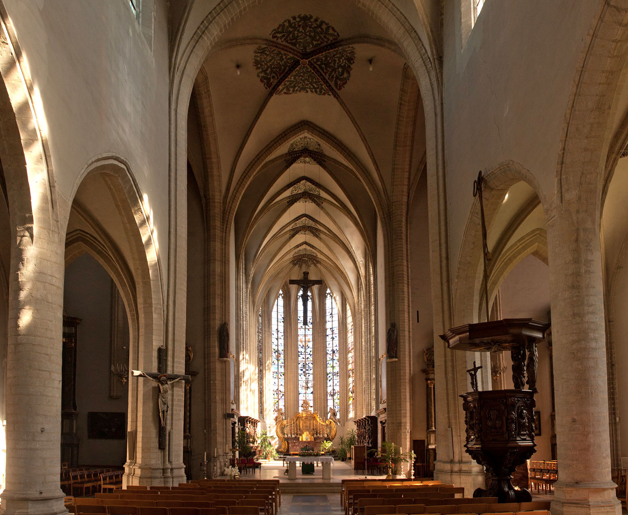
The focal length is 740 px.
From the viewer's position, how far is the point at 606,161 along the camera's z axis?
34.9ft

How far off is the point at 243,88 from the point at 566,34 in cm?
1406

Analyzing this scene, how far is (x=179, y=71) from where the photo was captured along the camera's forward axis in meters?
16.5

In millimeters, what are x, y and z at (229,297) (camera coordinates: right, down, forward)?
(-2882, 1343, 25084)

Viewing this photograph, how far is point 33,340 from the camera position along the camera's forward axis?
8.86 metres

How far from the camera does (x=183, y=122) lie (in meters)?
16.9

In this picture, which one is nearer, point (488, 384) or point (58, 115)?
point (58, 115)

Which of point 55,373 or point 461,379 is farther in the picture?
point 461,379

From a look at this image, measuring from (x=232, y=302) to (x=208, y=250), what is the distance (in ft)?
10.9

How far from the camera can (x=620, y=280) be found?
1763cm

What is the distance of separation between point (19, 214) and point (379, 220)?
1742cm

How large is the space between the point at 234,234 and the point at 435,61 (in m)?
13.9

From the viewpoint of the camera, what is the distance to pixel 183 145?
1691 cm

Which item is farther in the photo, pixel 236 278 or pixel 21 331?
pixel 236 278

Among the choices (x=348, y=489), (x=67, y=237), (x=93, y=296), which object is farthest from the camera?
(x=93, y=296)

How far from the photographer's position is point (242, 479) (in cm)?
2162

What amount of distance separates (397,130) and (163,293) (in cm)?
995

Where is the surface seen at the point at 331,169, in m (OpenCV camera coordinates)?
(0.64, -3.24, 27.36)

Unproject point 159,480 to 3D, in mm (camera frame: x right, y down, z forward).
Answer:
(-3074, 4431, 14709)

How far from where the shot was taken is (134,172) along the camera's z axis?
1337 cm

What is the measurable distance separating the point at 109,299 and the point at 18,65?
1674 cm

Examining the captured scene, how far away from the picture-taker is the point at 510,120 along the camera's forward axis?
37.5ft

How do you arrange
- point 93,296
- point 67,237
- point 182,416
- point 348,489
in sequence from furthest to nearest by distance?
point 93,296 > point 67,237 > point 182,416 > point 348,489
